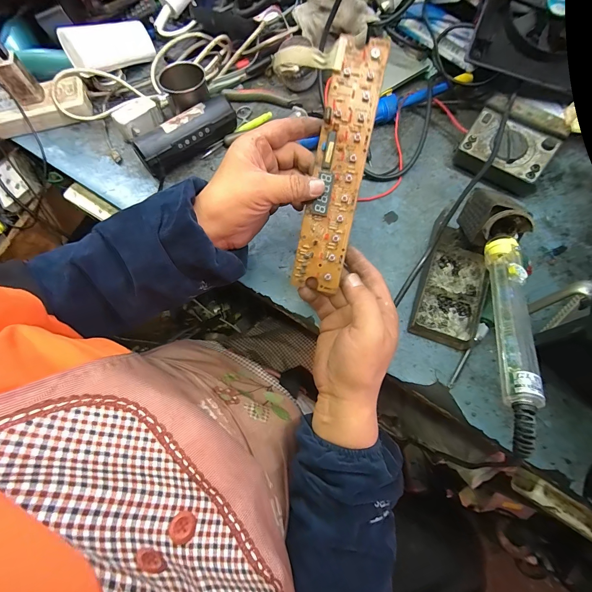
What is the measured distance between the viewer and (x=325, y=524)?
0.907 ft

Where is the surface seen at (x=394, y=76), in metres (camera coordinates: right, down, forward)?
(0.167, -0.373, 0.522)

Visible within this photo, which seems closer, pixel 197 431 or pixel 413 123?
pixel 197 431

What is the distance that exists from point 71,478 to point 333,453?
0.654ft

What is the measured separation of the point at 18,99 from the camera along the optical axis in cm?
47.5

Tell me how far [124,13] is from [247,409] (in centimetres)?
71.2

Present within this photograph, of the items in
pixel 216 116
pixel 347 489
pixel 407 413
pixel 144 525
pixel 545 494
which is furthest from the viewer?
pixel 407 413

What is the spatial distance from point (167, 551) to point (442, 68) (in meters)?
0.681

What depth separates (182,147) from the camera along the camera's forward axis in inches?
17.18

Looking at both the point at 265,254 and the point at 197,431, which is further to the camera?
the point at 265,254

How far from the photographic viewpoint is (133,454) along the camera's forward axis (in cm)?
20.2

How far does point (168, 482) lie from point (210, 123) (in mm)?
448

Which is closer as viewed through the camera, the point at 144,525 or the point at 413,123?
the point at 144,525

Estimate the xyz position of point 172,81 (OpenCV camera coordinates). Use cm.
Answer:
(-18.0, -31.4, 45.0)

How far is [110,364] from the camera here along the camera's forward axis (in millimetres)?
240

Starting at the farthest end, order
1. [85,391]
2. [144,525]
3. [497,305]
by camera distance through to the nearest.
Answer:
1. [497,305]
2. [85,391]
3. [144,525]

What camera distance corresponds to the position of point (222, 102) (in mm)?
457

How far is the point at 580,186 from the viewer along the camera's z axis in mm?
441

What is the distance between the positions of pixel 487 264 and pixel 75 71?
25.17 inches

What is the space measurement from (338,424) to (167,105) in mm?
542

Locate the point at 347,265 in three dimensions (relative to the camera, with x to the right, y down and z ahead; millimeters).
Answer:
(55, -32, 324)

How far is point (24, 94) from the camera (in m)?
0.470

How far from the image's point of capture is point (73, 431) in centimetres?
18.7
